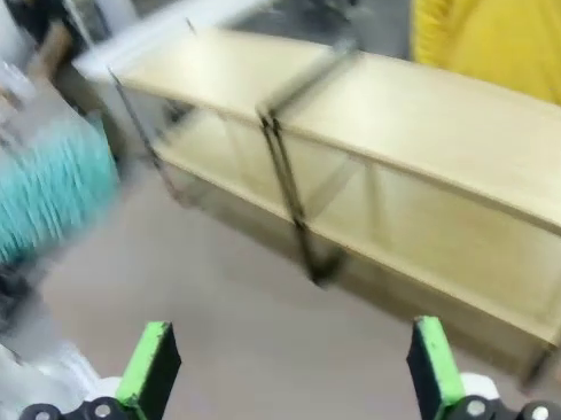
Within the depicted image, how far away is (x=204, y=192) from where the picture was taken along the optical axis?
40.31 inches

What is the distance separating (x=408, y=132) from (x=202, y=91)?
34.0 centimetres

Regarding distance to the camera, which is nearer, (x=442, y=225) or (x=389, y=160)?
(x=389, y=160)

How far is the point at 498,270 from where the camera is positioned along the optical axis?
490 mm

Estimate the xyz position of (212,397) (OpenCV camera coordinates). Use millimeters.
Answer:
(-108, 299, 614)

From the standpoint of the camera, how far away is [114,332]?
0.766 metres

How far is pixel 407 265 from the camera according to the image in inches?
21.07

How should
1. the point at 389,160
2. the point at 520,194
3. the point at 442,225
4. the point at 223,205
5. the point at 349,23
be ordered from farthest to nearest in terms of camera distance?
the point at 349,23 → the point at 223,205 → the point at 442,225 → the point at 389,160 → the point at 520,194

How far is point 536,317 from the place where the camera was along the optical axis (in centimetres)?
42.1

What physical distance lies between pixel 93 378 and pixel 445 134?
714 millimetres

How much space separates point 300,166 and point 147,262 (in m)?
0.411

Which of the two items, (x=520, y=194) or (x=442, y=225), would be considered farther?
(x=442, y=225)

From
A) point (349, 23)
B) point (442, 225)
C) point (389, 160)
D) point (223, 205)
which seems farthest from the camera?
point (349, 23)

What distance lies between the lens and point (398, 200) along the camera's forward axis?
24.95 inches

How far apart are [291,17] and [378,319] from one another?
10.466 ft

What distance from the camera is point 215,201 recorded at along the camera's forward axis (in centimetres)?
98.2

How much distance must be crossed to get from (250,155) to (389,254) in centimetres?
36.7

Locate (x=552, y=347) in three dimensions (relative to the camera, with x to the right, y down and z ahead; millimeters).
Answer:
(314, 156, 390)

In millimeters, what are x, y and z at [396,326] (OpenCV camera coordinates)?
(184, 184, 627)

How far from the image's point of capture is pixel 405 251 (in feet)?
1.817

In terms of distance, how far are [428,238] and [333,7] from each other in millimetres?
3020

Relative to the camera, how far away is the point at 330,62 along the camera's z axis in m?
0.557

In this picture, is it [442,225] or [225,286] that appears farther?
[225,286]
